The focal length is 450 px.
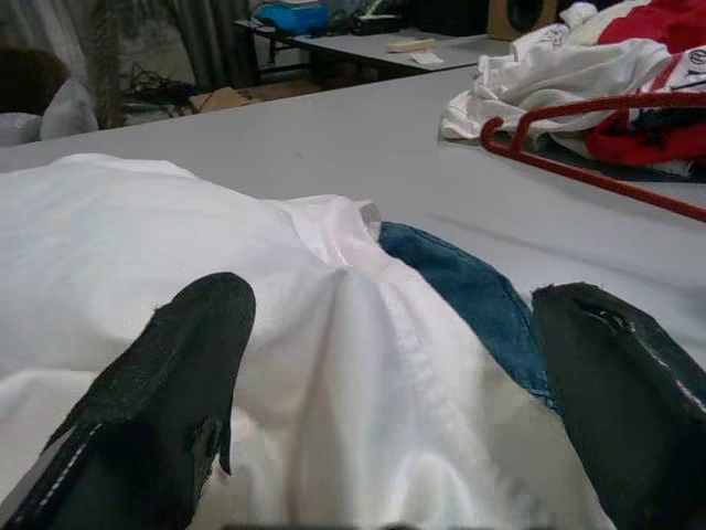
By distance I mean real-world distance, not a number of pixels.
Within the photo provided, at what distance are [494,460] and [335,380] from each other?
0.136 feet

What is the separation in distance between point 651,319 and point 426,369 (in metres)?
0.058

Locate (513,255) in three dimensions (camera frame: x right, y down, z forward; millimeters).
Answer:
(109, -9, 308)

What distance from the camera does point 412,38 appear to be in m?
1.182

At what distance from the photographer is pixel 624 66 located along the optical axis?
0.376 metres

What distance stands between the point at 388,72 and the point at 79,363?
939mm

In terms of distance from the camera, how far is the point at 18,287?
0.130m

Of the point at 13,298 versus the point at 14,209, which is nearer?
the point at 13,298

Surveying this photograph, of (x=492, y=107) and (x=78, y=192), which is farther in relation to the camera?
(x=492, y=107)

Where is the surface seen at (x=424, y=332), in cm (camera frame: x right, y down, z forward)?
(2.0, 2.0, 13.5)

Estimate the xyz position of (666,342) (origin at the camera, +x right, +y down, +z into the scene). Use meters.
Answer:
(0.049, 0.012, 0.069)

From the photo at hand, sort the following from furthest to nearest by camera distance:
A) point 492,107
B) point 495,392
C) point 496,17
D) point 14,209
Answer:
1. point 496,17
2. point 492,107
3. point 14,209
4. point 495,392

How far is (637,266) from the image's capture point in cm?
28.9

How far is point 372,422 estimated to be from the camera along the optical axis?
93 millimetres

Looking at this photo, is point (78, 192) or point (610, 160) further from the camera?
point (610, 160)

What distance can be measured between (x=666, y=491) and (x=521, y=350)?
0.566 ft

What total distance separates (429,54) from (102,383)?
0.989 metres

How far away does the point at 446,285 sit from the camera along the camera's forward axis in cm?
27.6

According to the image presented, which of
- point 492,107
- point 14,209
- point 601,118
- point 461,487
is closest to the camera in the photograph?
point 461,487

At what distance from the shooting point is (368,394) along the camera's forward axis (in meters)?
0.097

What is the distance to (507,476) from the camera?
100 millimetres

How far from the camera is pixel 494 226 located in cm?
34.2

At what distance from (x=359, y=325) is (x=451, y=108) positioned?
0.513 meters
